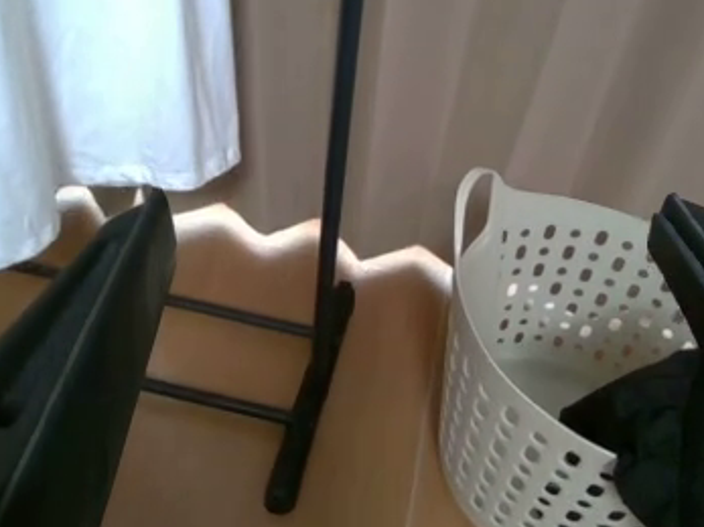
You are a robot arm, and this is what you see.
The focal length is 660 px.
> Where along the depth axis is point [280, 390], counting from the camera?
Maybe 98.4cm.
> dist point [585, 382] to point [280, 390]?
47.2cm
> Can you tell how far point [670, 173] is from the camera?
That's 92.9cm.
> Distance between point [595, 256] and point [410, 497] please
Roughly 41.4cm.
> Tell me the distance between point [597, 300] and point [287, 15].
Roughly 60.0cm.
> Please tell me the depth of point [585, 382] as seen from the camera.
It's roughly 101.5cm from the lens.
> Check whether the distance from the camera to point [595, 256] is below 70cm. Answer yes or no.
No.
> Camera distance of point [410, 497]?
Roughly 88.0cm from the viewpoint.
